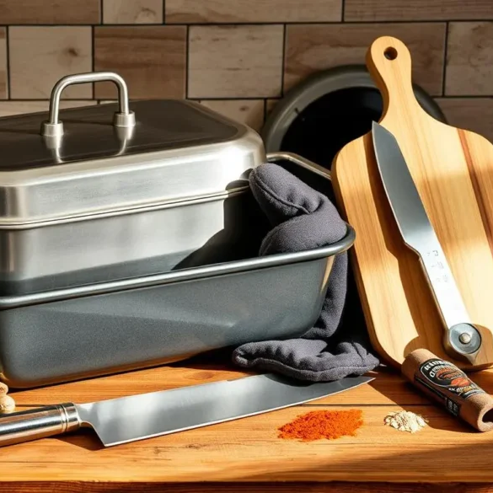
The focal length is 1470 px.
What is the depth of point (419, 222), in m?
1.239
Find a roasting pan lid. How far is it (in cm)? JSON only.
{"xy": [77, 161], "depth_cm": 114.3}
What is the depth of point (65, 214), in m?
1.127
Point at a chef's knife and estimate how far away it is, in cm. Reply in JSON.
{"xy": [129, 413], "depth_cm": 113.4}
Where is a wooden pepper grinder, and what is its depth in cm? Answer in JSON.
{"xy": [452, 389], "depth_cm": 113.8}
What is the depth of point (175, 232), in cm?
117.4
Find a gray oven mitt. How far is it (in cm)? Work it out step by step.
Pixel: (303, 234)
Edge pixels: (282, 168), (322, 381)
Apparent size = √((322 − 282)² + (381 − 168)²) = 217 px
Real size ≈ 17.5 cm
Distance = focal length × real size ÷ apparent size = 1470 × 17.5 ÷ 217 = 118.5 cm
